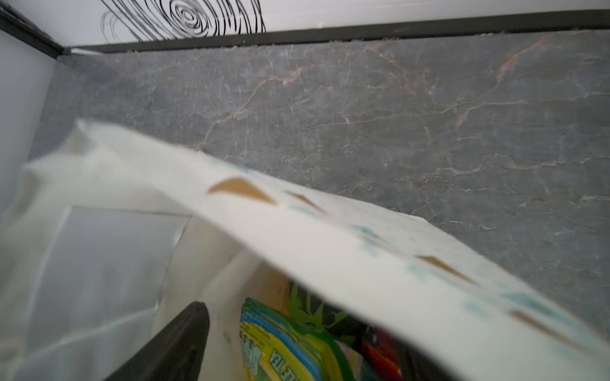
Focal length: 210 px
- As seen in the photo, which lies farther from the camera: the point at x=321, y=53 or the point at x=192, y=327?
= point at x=321, y=53
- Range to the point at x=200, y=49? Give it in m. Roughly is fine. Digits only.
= 0.39
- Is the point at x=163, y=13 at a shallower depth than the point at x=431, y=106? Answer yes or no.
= no
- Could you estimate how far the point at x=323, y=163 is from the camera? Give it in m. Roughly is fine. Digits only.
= 0.30
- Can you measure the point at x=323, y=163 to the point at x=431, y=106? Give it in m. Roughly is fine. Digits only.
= 0.15
